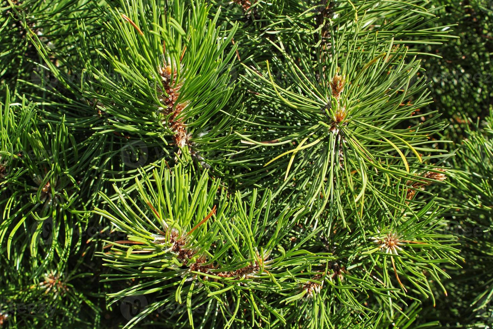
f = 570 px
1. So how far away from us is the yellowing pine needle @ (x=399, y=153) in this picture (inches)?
13.4
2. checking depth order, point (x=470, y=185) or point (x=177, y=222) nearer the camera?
point (x=177, y=222)
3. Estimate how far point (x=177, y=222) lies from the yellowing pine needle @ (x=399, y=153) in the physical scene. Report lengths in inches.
5.5
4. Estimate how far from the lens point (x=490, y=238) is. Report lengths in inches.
19.6
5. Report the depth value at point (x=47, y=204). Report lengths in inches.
16.8
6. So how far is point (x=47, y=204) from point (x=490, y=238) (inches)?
14.6
